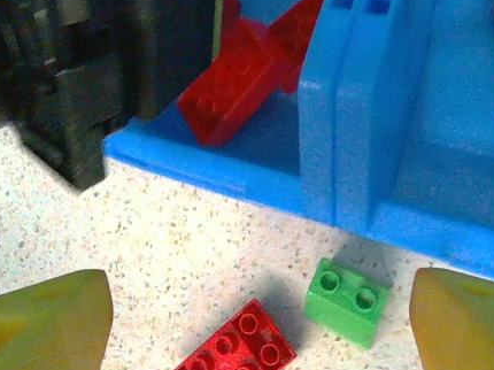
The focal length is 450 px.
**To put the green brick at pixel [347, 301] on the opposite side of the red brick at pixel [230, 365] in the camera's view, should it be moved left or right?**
Left

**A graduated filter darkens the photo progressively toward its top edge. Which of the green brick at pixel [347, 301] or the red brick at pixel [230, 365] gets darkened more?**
The green brick

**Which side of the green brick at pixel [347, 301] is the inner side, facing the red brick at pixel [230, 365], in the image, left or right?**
Left

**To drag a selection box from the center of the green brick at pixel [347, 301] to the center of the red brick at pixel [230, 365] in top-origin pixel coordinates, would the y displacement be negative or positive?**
Positive

